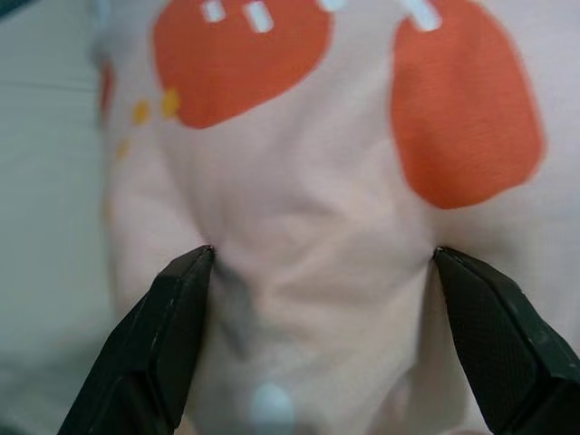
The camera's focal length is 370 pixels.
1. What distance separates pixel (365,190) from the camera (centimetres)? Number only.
9.6
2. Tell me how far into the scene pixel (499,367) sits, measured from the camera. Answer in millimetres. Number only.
78
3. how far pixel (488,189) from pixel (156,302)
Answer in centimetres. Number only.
8.5
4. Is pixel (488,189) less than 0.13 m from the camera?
yep
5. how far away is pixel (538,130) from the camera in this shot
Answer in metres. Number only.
0.091
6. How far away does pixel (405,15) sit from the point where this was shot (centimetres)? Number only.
9.6
